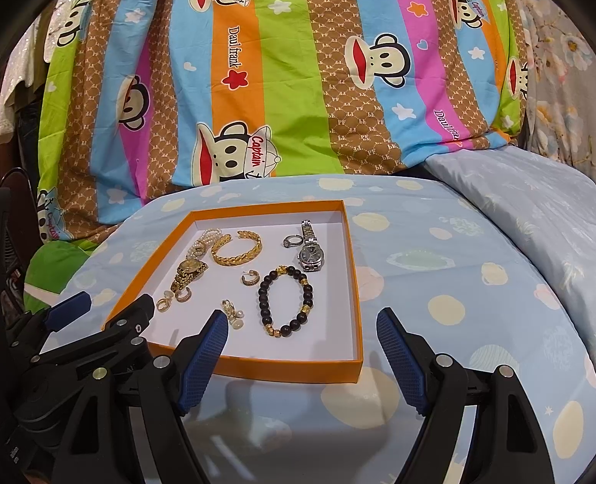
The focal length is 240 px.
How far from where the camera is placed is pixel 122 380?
0.200 ft

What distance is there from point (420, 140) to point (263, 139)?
0.365 metres

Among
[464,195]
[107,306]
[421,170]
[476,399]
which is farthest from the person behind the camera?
[421,170]

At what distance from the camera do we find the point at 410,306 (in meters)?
0.177

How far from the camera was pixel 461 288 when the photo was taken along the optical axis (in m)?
0.182

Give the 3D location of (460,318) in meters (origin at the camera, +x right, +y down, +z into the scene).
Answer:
(0.135, 0.062, 0.156)

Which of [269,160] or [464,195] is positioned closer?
[464,195]

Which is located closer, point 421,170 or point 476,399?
point 476,399

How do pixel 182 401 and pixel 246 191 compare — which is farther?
pixel 246 191

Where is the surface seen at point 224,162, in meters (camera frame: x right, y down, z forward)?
(-0.167, -0.183, 0.503)

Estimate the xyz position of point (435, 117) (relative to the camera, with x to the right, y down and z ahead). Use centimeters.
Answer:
(37.4, -34.8, 51.1)

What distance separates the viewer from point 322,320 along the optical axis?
0.176 m

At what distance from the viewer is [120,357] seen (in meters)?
0.070

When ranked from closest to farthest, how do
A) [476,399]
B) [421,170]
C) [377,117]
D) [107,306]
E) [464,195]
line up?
[476,399]
[107,306]
[464,195]
[421,170]
[377,117]

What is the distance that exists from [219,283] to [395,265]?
17.5cm

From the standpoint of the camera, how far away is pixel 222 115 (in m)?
0.498

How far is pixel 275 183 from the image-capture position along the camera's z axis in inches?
17.28

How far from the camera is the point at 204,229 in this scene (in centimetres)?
31.8

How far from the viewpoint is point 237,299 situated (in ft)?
0.674

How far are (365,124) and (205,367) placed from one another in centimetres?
57.0

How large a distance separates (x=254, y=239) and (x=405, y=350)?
0.764 feet

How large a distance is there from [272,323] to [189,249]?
16.1cm

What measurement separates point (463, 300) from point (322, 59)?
0.635 meters
